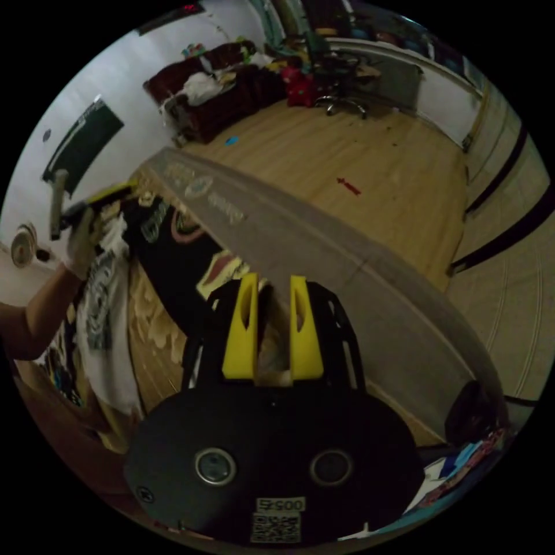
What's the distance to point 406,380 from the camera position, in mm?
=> 152 mm
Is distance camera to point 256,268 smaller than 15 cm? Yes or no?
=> no
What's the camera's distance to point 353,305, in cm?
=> 19.4 cm
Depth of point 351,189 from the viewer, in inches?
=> 30.5 in
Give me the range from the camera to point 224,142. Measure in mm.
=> 1184 mm
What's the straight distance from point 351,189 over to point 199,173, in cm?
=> 79.0 cm
